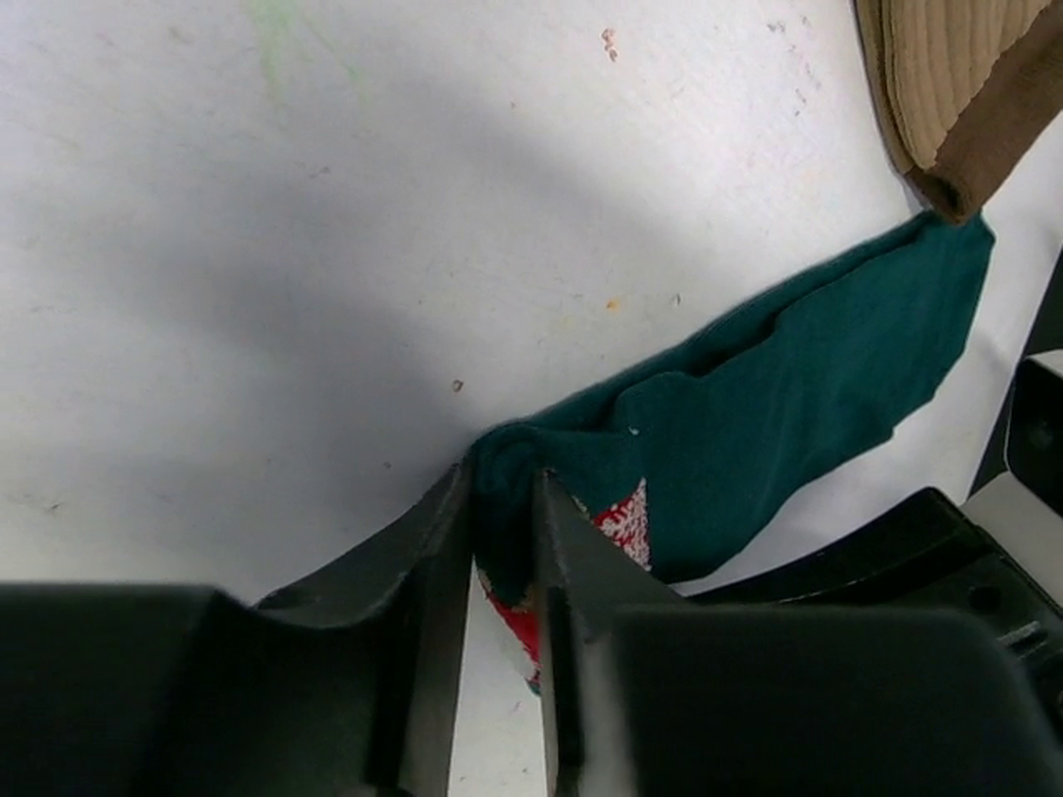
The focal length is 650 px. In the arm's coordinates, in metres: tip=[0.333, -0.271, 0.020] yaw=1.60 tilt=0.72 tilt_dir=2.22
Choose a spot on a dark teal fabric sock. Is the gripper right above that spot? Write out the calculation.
Dark teal fabric sock: pixel (688, 447)
Going straight down, the gripper lands at: (503, 479)
Error right in the picture: about 0.062 m
Error up in the picture: about -0.013 m (measured in the arm's xy plane; from this camera angle, the point appears above the landing spot)
Picture right, in the arm's axes = (cos(yaw), sin(yaw)) = (cos(1.60), sin(1.60)) = (-0.029, 1.000)
Picture up, in the arm's axes = (-sin(yaw), cos(yaw)) = (-1.000, -0.029)
Move = error right * picture right + error up * picture up = 0.062 * (-0.029, 1.000) + (-0.013) * (-1.000, -0.029) = (0.011, 0.062) m
Goal = tip + move = (0.333, -0.271) + (0.011, 0.062) = (0.344, -0.209) m
Length of the move = sqrt(0.011^2 + 0.062^2) = 0.063 m
Lined up (within 0.02 m)? 0.063 >= 0.02, so no
